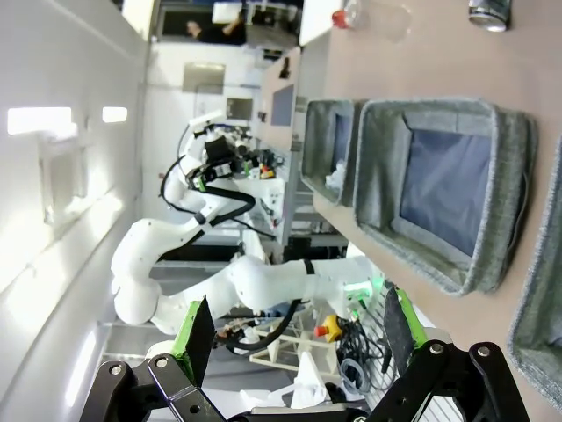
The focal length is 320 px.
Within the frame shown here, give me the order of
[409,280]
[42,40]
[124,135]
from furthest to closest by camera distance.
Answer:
[124,135] → [42,40] → [409,280]

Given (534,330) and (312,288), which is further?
(312,288)

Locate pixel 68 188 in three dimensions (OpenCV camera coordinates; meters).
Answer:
(-2.110, -0.305, 2.717)

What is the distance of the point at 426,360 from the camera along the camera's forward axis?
0.289ft

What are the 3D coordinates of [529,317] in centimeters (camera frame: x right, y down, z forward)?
(22.8, 9.0, 22.1)

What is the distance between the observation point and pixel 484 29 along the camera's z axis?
32.1 cm

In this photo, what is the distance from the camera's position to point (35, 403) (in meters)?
1.72

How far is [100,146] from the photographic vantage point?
3.56 meters

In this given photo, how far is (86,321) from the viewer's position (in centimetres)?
305.9

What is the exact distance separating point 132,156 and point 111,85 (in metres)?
1.53

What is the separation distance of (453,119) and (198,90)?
576.8cm

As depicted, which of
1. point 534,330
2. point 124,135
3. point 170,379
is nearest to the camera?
point 170,379

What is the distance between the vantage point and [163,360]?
9.7cm

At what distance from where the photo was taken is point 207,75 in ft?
17.65

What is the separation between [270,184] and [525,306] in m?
1.87

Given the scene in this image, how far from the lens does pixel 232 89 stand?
18.183 feet

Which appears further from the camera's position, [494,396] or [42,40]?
[42,40]

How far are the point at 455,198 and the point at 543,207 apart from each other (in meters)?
0.15

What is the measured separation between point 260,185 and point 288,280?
4.132 ft

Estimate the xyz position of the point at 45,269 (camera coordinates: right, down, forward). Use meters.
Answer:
(-2.034, 0.434, 2.245)

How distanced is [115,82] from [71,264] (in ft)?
8.49

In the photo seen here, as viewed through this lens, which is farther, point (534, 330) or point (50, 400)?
point (50, 400)

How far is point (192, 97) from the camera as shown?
545.1cm
